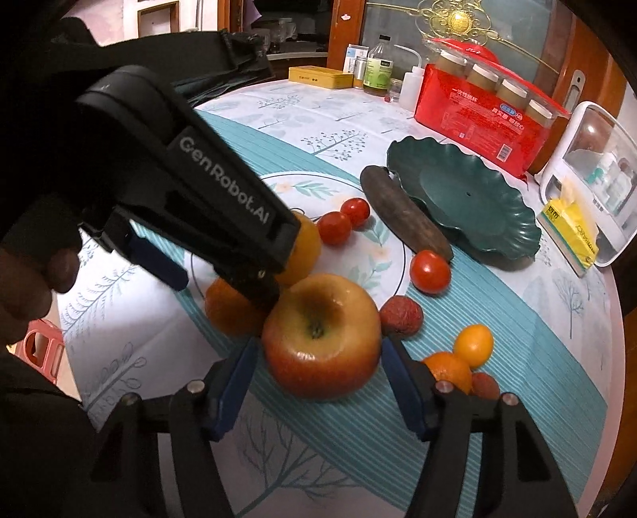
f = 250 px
Prompt: Does the spot at 312,398 appear closer to the camera than the spot at 299,179 in this picture?
Response: Yes

Prompt: the spot at 329,145 or the spot at 252,277 nearer to camera
Response: The spot at 252,277

Prompt: If I'm looking through this camera, how far away is the spot at 122,261?
Response: 181 mm

Prompt: Range to the spot at 448,309?
Response: 183 mm

